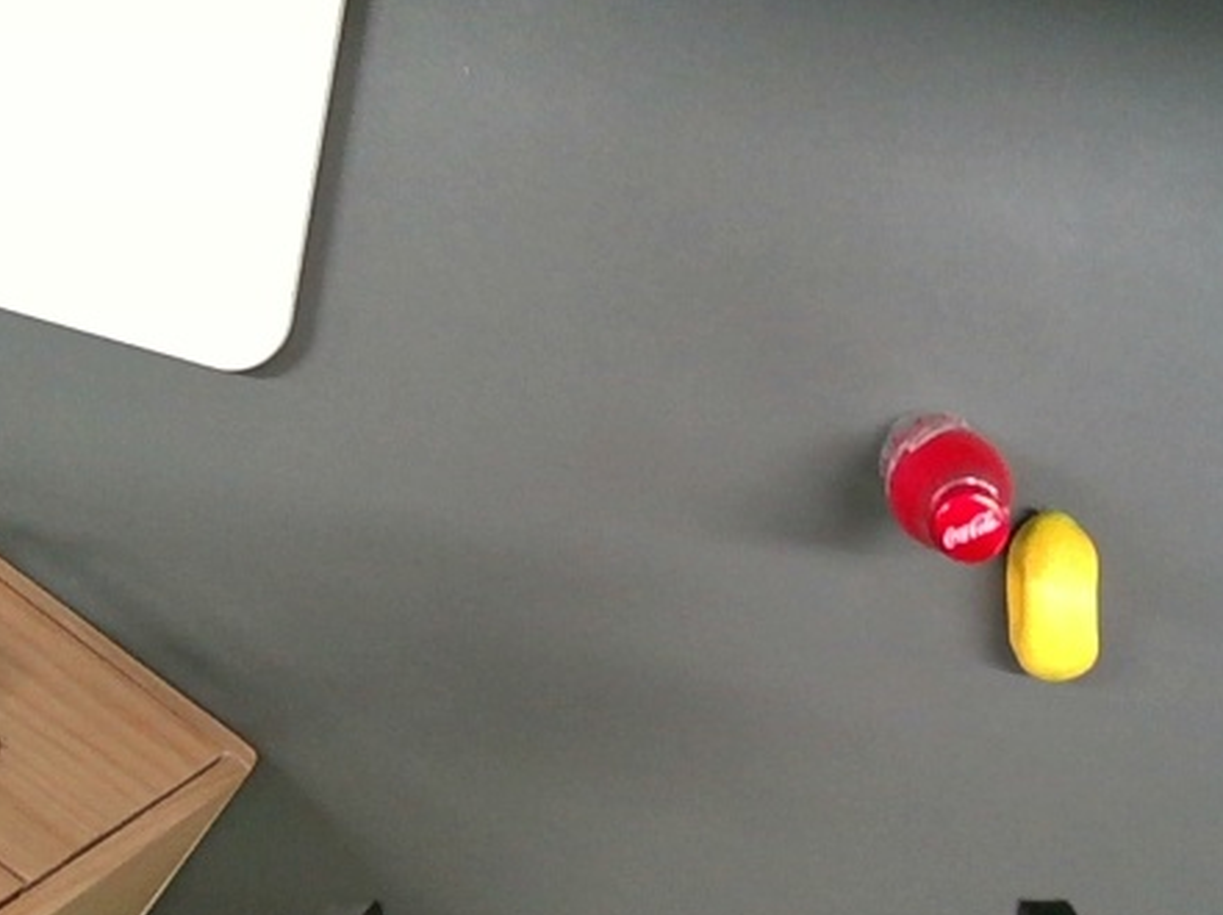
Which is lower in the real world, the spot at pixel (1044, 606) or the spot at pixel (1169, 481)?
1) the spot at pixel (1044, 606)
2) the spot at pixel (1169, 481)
2)
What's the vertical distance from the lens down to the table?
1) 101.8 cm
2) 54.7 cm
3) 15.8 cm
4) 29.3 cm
2)
